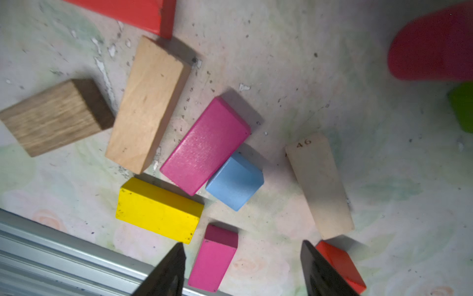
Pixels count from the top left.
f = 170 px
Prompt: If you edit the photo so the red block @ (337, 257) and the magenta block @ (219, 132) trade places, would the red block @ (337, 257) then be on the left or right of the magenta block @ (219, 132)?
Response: left

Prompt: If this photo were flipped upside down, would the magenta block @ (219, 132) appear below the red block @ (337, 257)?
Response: yes

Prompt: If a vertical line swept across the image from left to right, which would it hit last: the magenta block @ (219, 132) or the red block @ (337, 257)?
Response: the red block

